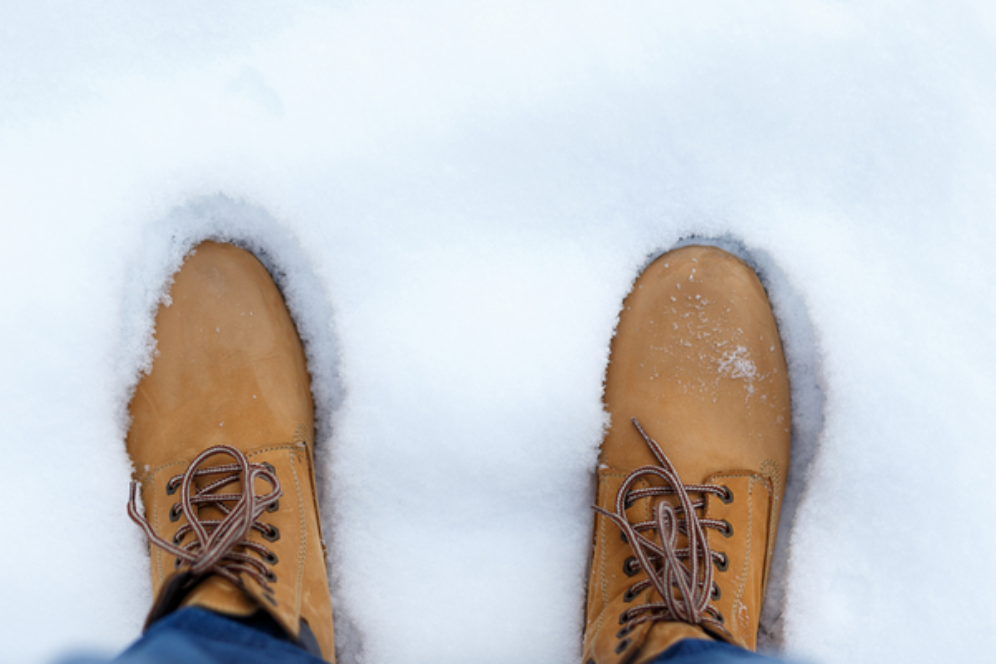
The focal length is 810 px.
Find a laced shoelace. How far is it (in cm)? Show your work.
Location: (666, 555)
Edges: (634, 419), (683, 621)
Span in pixels = sqrt((683 - 634)^2 + (621 - 419)^2) = 208 px
True span ≈ 11.5 cm
Distance from the camera = focal length * true span / span in pixels = 810 * 11.5 / 208 = 44.8 cm
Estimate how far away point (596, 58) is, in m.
0.473
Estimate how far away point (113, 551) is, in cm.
48.7
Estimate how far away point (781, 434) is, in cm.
49.7
